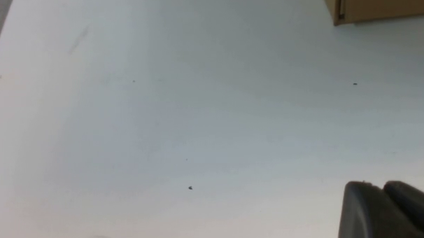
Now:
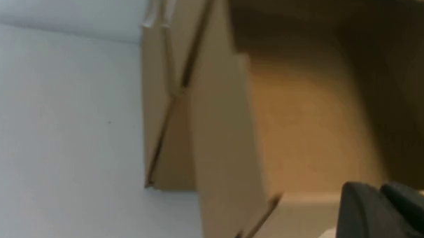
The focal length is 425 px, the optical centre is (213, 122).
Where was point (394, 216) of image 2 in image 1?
on the gripper
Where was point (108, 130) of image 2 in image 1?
out of view
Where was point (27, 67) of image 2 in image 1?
out of view
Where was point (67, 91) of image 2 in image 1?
out of view
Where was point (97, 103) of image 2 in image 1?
out of view
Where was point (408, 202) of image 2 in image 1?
on the gripper
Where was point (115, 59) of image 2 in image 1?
out of view
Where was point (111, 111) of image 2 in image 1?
out of view
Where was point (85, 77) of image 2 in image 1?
out of view
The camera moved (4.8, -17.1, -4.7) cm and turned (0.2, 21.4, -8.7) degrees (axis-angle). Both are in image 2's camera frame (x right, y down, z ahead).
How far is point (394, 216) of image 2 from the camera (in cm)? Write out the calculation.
Match in image 1: it moves with the camera, so can't triangulate
Estimated depth ≈ 8.4 cm
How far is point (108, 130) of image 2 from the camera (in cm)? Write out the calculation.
Match in image 1: out of view, so can't triangulate
Estimated depth ≈ 44.0 cm
